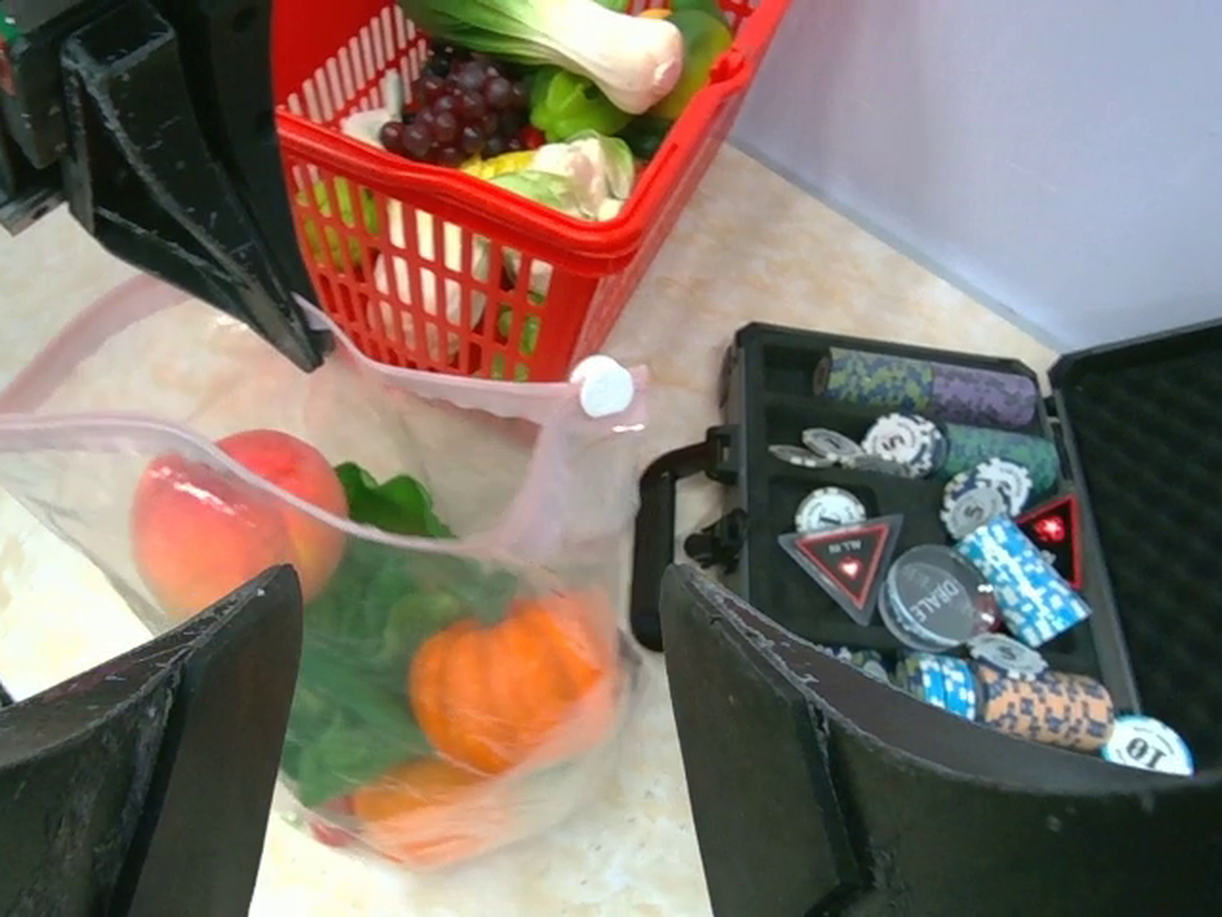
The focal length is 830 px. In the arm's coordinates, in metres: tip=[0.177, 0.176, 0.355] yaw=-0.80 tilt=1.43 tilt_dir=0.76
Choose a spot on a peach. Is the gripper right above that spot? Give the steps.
Peach: at (218, 530)
Where the gripper would land: (456, 773)
Error right in the image ≈ -0.076 m
Error up in the image ≈ 0.055 m
Image right, in the arm's axes = (cos(yaw), sin(yaw)) = (cos(-0.80), sin(-0.80)) = (0.697, -0.717)
Image up, in the arm's axes = (-sin(yaw), cos(yaw)) = (0.717, 0.697)
Move = error right × image right + error up × image up = -0.076 × (0.697, -0.717) + 0.055 × (0.717, 0.697) = (-0.014, 0.093) m
New position = tip + move = (0.177, 0.176) + (-0.014, 0.093) = (0.163, 0.269) m
Length of the move = √((-0.014)² + 0.093²) = 0.094 m
Lined up (within 0.02 m)? 0.094 ≥ 0.02, so no
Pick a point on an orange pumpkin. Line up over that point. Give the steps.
Orange pumpkin: at (510, 686)
Where the gripper would land: (456, 773)
Error right in the image ≈ 0.017 m
Error up in the image ≈ 0.022 m
Image right, in the arm's axes = (cos(yaw), sin(yaw)) = (cos(-0.80), sin(-0.80)) = (0.697, -0.717)
Image up, in the arm's axes = (-sin(yaw), cos(yaw)) = (0.717, 0.697)
Move = error right × image right + error up × image up = 0.017 × (0.697, -0.717) + 0.022 × (0.717, 0.697) = (0.028, 0.003) m
New position = tip + move = (0.177, 0.176) + (0.028, 0.003) = (0.205, 0.179) m
Length of the move = √(0.028² + 0.003²) = 0.028 m
Lined up before the move (within 0.02 m)? 0.028 ≥ 0.02, so no
